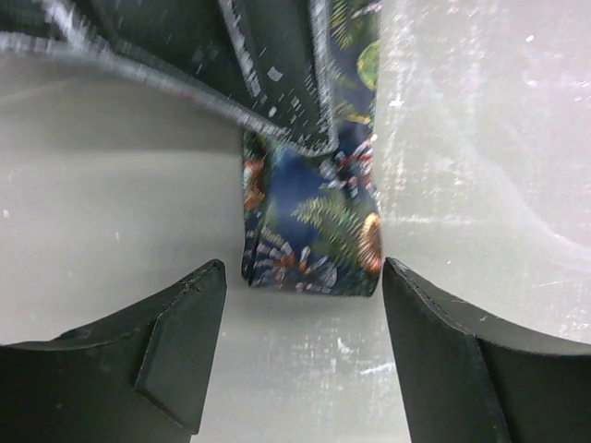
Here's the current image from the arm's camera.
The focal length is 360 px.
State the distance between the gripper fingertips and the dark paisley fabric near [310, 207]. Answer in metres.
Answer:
My estimate: 0.034 metres.
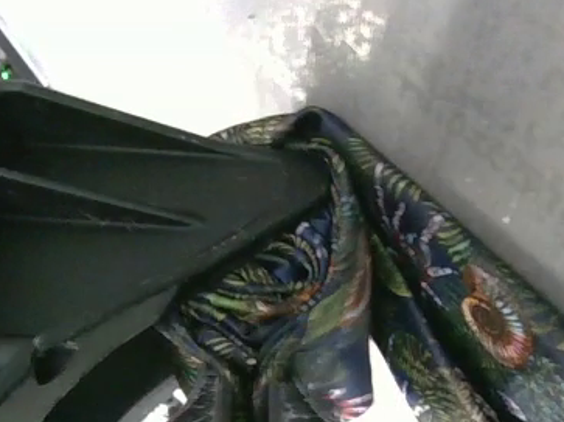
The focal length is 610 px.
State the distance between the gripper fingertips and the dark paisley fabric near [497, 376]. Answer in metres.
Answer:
My estimate: 0.056 metres.
